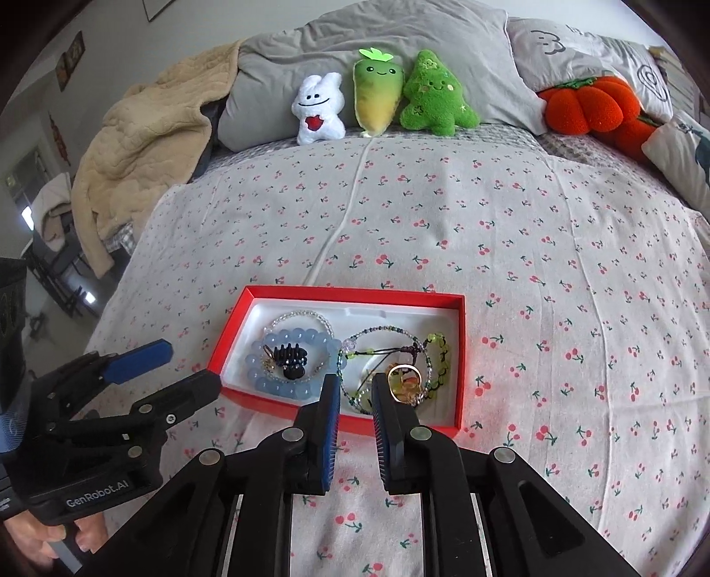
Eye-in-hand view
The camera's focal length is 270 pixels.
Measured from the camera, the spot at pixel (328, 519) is 14.9 cm away.
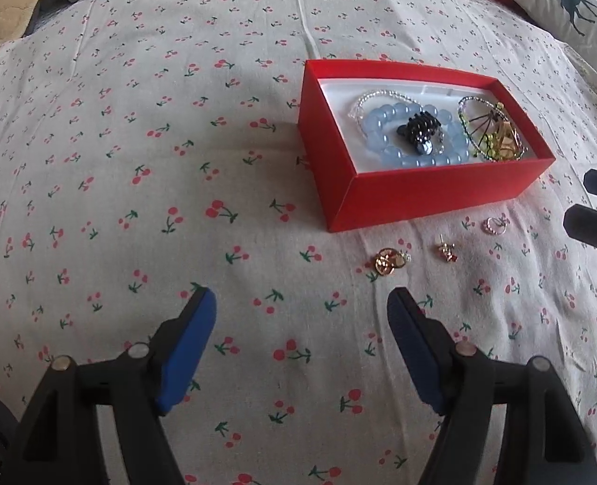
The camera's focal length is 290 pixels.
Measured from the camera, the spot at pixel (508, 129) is 15.1 cm away.
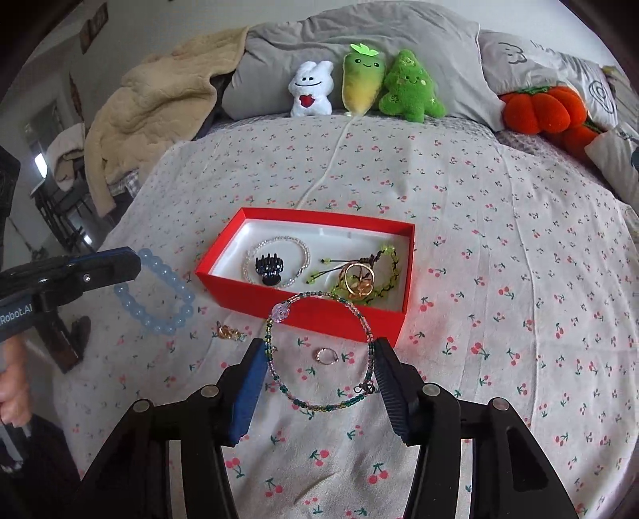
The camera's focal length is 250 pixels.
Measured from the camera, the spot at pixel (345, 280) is 18.9 cm away.
